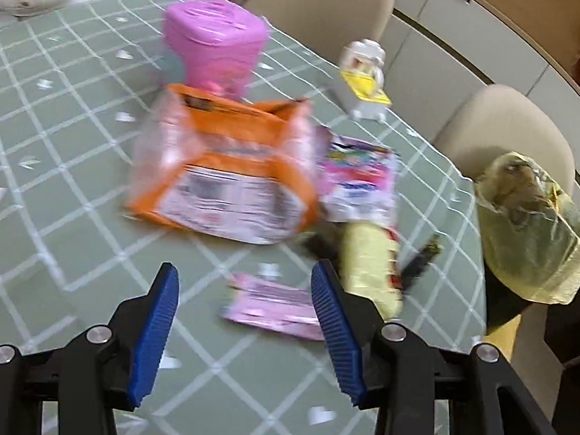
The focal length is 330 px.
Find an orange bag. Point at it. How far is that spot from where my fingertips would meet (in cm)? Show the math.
Where the fingertips would meet: at (242, 277), depth ~ 13.1 cm
Orange bag: at (217, 166), depth ~ 27.2 cm
Forward = object depth - fingertip depth = 27.2 - 13.1 = 14.1 cm
Right of the fingertips ~ -2.1 cm
Down from the fingertips ~ -5.5 cm
Total distance = sqrt(forward**2 + right**2 + down**2) = sqrt(14.1**2 + (-2.1)**2 + (-5.5)**2) = 15.3 cm
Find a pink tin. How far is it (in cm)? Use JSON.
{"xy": [214, 41], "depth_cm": 24.6}
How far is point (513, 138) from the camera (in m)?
0.42
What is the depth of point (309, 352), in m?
0.20
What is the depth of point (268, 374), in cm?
19.0
